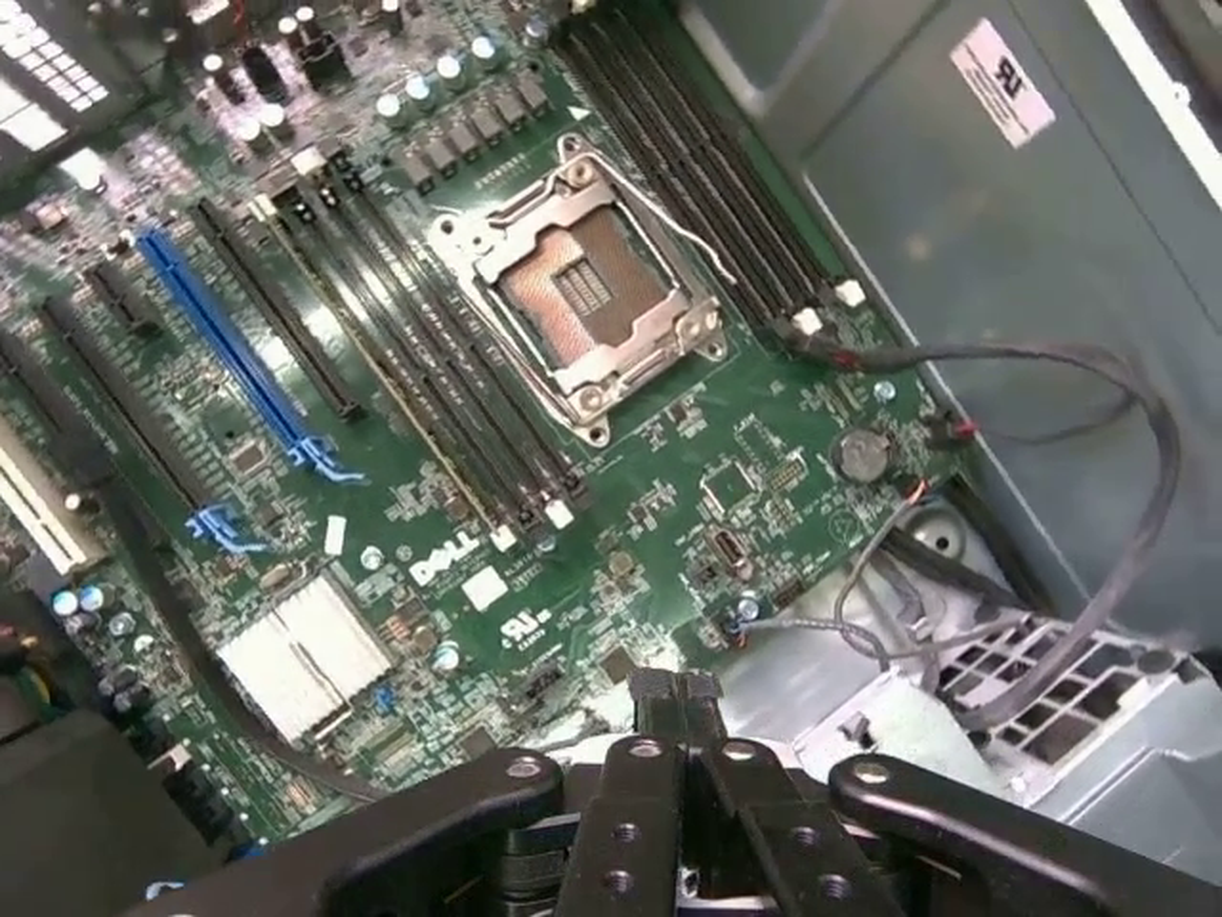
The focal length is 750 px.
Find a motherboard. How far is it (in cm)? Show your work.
Position in the image: (405, 304)
Opposite edges: (51, 613), (751, 134)
Size in the image = sqrt((751 - 51)**2 + (613 - 134)**2) = 848 px
Real size ~ 30.4 cm
Depth = focal length * real size / size in the image = 750 * 30.4 / 848 = 26.9 cm
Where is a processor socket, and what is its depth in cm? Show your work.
Position in the image: (575, 272)
Opposite edges: (525, 191), (657, 371)
Size in the image = sqrt((657 - 525)**2 + (371 - 191)**2) = 223 px
Real size ~ 8.2 cm
Depth = focal length * real size / size in the image = 750 * 8.2 / 223 = 27.6 cm
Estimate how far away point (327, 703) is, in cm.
26.1
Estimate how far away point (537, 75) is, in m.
0.282
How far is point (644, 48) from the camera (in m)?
0.285
